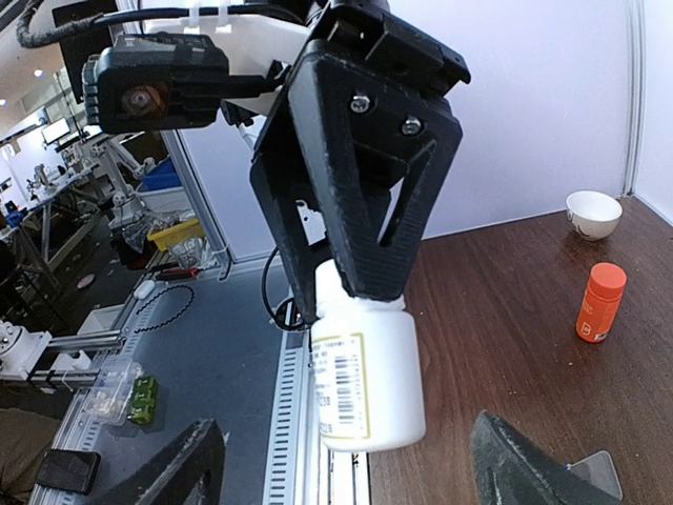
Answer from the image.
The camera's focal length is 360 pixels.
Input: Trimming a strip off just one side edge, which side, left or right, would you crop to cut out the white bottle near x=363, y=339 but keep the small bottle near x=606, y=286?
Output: left
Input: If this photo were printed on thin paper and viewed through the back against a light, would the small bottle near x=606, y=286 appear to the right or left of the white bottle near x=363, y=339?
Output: left
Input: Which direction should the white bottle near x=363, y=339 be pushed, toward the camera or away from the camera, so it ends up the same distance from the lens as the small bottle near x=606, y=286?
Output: away from the camera
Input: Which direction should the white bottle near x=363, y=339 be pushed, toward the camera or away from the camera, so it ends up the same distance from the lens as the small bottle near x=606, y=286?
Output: away from the camera
